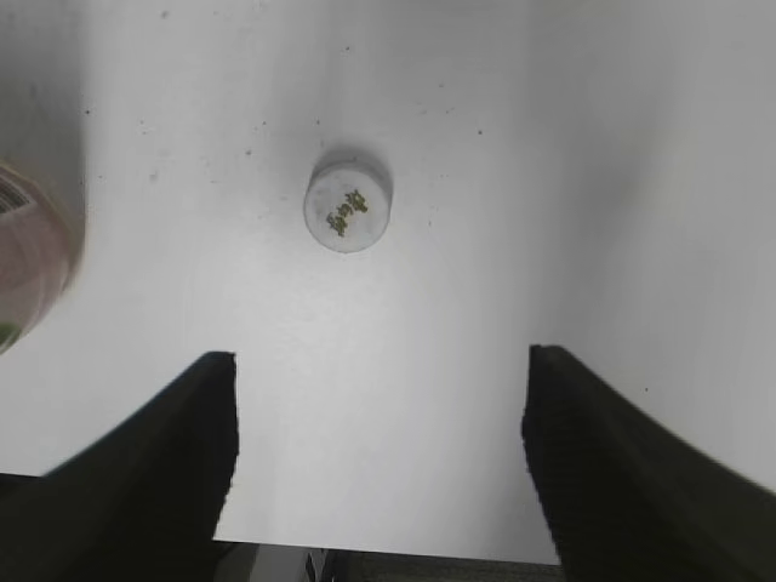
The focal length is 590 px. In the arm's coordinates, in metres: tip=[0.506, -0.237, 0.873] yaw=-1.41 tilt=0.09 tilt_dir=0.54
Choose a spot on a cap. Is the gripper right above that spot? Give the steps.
Cap: pixel (348, 209)
Spot straight below the gripper: (389, 249)
Offset right in the image ≈ -0.013 m
Offset up in the image ≈ 0.018 m
Image right, in the arm's axes = (cos(yaw), sin(yaw)) = (cos(-1.41), sin(-1.41)) = (0.160, -0.987)
Image up, in the arm's axes = (-sin(yaw), cos(yaw)) = (0.987, 0.160)
Move = offset right · image right + offset up · image up = -0.013 · (0.160, -0.987) + 0.018 · (0.987, 0.160) = (0.016, 0.016) m
Target = tip + move = (0.506, -0.237) + (0.016, 0.016) = (0.522, -0.221) m
Distance to move = √(0.016² + 0.016²) = 0.023 m
Lined up (within 0.02 m)? 0.023 ≥ 0.02, so no
